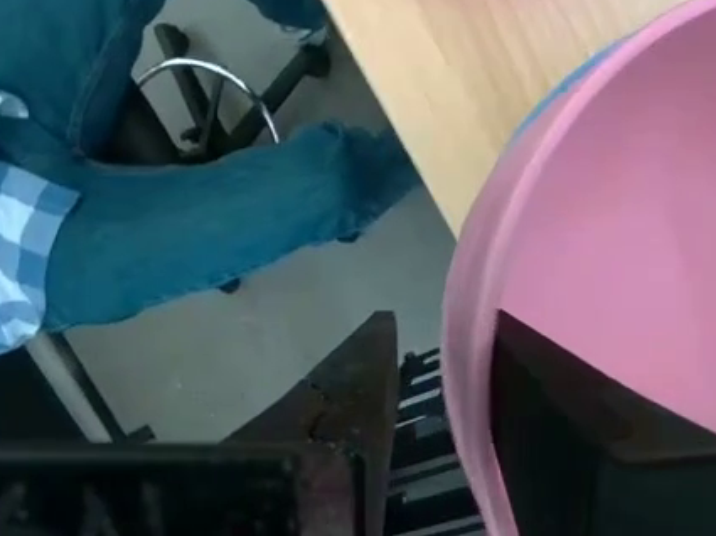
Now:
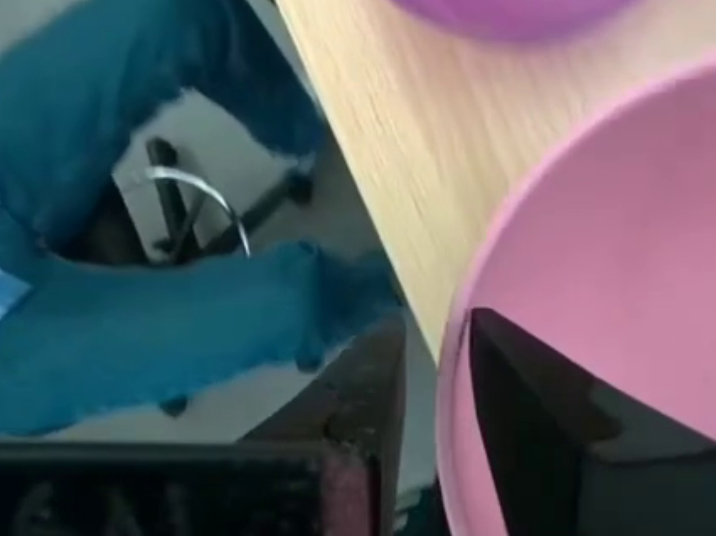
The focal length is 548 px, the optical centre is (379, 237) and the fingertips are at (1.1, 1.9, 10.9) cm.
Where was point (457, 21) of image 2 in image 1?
out of view
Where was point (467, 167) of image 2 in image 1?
[477, 62]
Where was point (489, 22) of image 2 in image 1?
out of view
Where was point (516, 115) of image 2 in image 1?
[524, 4]
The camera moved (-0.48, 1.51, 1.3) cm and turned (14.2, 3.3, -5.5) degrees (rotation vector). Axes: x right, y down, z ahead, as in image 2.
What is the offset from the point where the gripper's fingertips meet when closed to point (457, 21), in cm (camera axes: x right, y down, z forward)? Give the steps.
Same point in image 1: out of view, so can't triangulate
Depth by eye ≈ 18.2 cm
Right of the camera = (x − centre x) × depth / focal length = (457 − 379) × 18.2 / 548 = 2.6 cm
Down from the camera = (y − centre y) × depth / focal length = (21 − 237) × 18.2 / 548 = -7.2 cm
From the fingertips = (right, down, depth) − fingertips = (2.6, -7.2, 18.2) − (1.1, 1.9, 10.9) = (1.5, -9.1, 7.3) cm
Would closing now pinch that exact spot? no
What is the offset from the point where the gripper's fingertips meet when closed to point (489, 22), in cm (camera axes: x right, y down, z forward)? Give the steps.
Same point in image 1: out of view, so can't triangulate
Depth by eye ≈ 18.2 cm
Right of the camera = (x − centre x) × depth / focal length = (489 − 379) × 18.2 / 548 = 3.7 cm
Down from the camera = (y − centre y) × depth / focal length = (22 − 237) × 18.2 / 548 = -7.1 cm
From the fingertips = (right, down, depth) − fingertips = (3.7, -7.1, 18.2) − (1.1, 1.9, 10.9) = (2.6, -9.0, 7.3) cm
Would closing now pinch that exact spot? no
